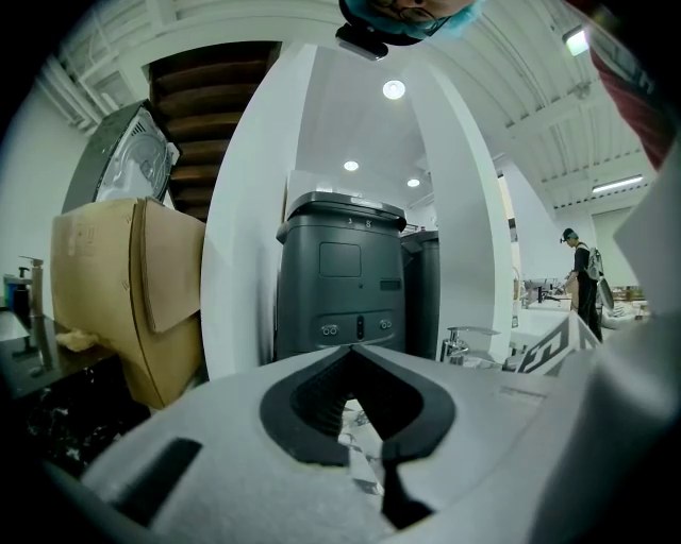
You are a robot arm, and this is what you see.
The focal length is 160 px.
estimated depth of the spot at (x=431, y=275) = 87 cm
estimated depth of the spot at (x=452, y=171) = 54 cm
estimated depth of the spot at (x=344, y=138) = 384 cm
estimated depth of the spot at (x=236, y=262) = 42 cm
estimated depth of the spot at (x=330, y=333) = 54 cm
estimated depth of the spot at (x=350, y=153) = 428 cm
